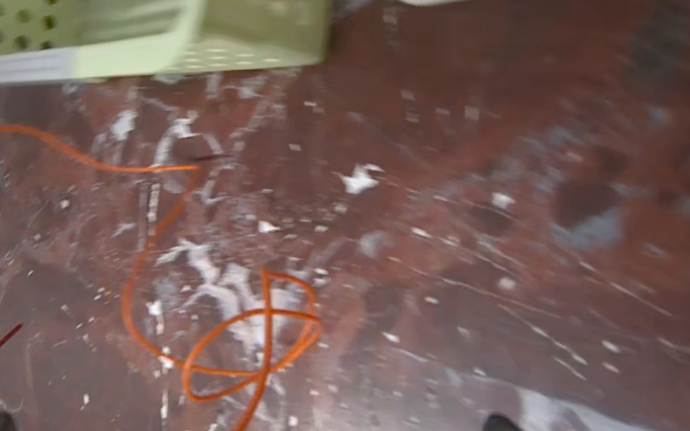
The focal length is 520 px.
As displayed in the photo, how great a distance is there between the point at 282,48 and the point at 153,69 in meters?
0.053

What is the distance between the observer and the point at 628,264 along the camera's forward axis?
0.169 meters

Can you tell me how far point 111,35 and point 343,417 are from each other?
0.754ft

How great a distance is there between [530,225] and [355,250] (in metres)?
0.063

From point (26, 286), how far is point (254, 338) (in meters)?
0.215

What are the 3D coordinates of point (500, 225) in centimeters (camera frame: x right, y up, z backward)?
(4.8, -0.2, -18.5)

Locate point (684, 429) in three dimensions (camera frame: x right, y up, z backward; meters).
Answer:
(0.086, -0.051, -0.166)

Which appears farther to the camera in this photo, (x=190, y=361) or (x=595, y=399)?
(x=190, y=361)

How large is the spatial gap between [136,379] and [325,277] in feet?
0.457

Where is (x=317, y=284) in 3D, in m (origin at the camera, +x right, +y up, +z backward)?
(-0.014, -0.026, -0.222)

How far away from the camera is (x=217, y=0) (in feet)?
0.465

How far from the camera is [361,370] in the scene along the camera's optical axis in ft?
0.701

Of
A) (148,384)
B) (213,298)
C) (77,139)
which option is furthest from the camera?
(77,139)

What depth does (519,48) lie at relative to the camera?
0.582ft

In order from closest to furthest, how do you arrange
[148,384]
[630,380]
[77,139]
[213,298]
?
[630,380], [213,298], [148,384], [77,139]

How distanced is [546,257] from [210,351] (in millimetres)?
155

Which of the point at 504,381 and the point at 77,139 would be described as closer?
the point at 504,381

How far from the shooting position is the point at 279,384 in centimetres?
23.4

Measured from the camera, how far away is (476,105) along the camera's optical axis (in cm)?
18.6

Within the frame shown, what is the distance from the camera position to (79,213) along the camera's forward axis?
31.0cm

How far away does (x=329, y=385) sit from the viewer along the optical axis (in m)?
0.221

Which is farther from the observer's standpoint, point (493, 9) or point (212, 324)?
point (212, 324)

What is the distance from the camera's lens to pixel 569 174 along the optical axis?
17.4 centimetres
